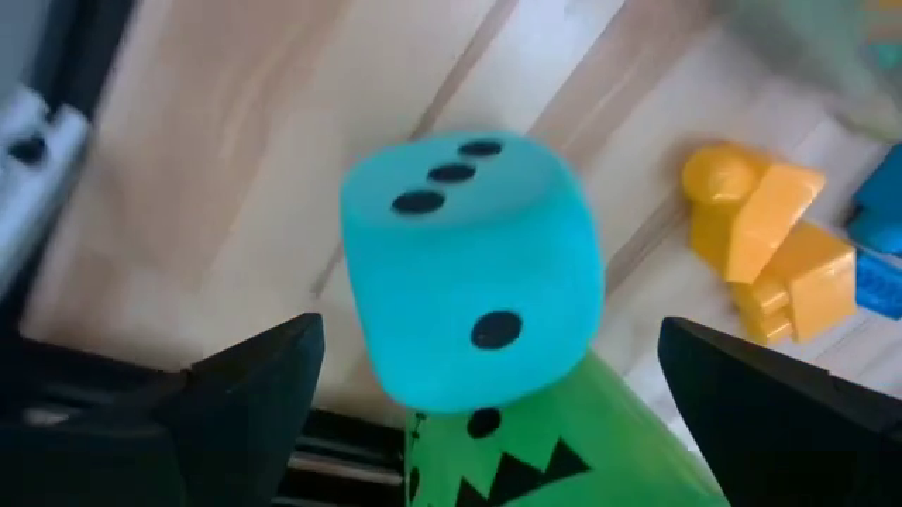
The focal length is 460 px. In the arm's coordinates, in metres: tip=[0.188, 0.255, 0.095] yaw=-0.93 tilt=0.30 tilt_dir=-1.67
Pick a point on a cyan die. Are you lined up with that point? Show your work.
Cyan die: at (472, 271)
Going straight down, the gripper lands at: (469, 275)
Gap right in the picture: about 0.001 m
Gap up in the picture: about 0.002 m
Picture right, in the arm's axes = (cos(yaw), sin(yaw)) = (cos(-0.93), sin(-0.93)) = (0.598, -0.802)
Picture up, in the arm's axes = (-sin(yaw), cos(yaw)) = (0.802, 0.598)
Move = gap right * picture right + gap up * picture up = 0.001 * (0.598, -0.802) + 0.002 * (0.802, 0.598) = (0.002, 0.000) m
New position = tip + move = (0.188, 0.255) + (0.002, 0.000) = (0.190, 0.255) m
Distance to move = sqrt(0.002^2 + 0.000^2) = 0.002 m
Lined up (within 0.02 m)? 0.002 < 0.02, so yes
